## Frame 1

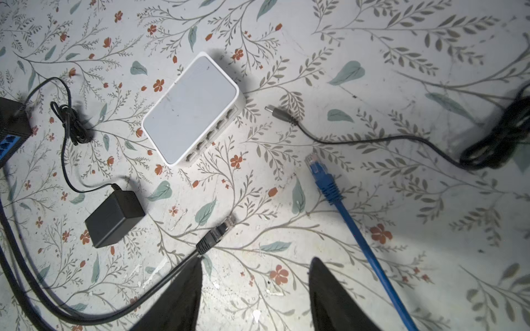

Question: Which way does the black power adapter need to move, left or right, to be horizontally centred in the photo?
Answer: Right

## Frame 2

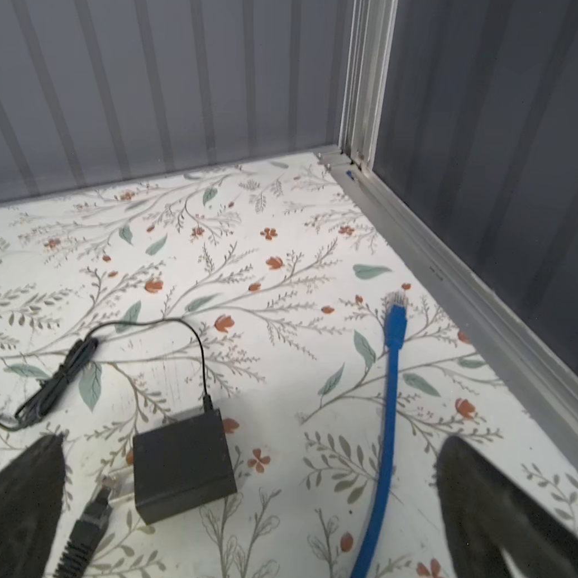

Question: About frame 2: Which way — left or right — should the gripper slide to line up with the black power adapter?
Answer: Left

